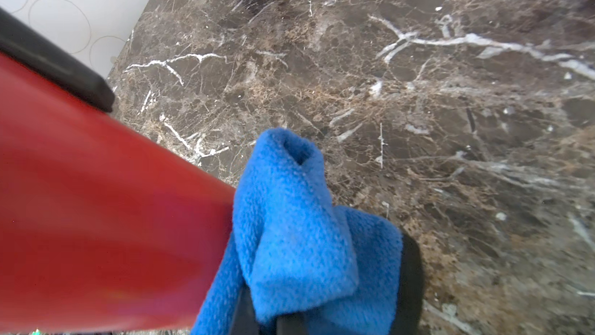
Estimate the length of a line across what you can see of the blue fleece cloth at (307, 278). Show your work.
True span ≈ 6.3 cm
Opposite edges: (226, 250), (395, 308)
Span in pixels = √((395 - 226)² + (308 - 250)²) = 179 px
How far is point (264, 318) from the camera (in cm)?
7.2
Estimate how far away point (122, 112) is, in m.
0.45
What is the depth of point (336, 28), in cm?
24.9
